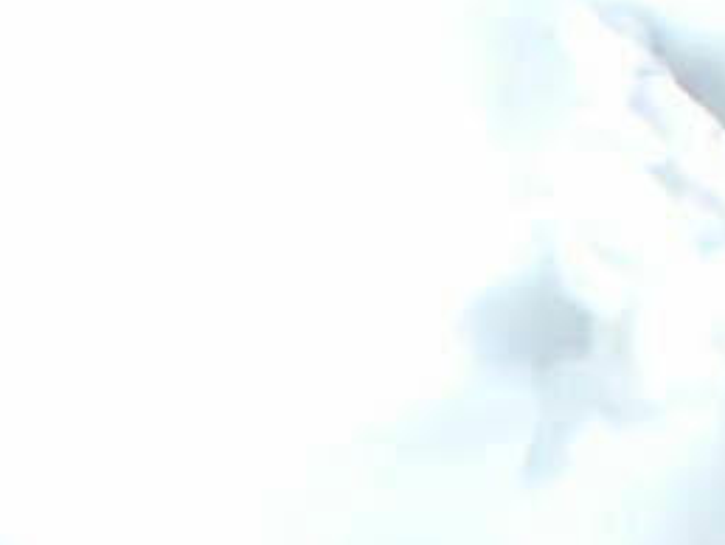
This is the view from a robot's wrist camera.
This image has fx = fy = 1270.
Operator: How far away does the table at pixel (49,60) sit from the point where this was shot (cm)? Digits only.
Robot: 20.1
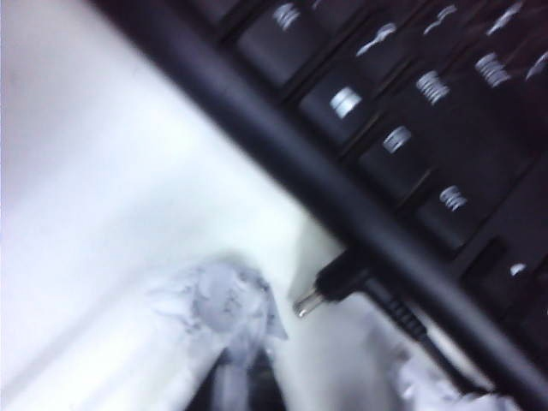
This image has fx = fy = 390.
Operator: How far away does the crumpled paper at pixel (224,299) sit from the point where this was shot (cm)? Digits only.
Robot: 11.7
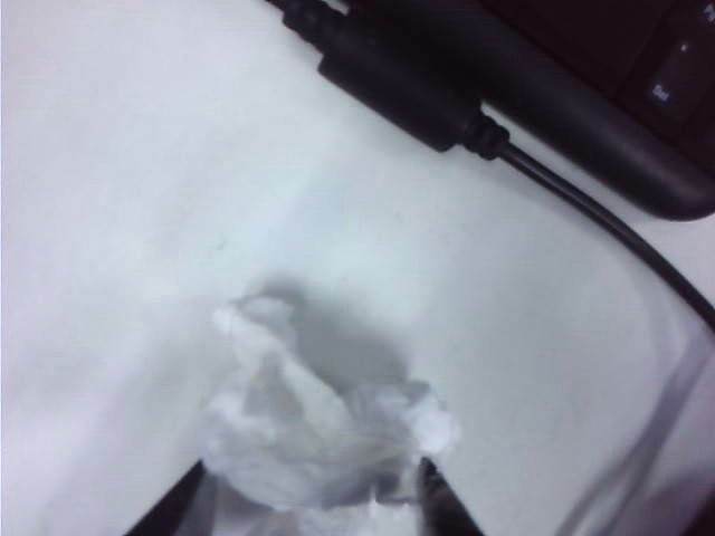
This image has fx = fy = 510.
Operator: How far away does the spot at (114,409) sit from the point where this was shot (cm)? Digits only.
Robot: 12.0
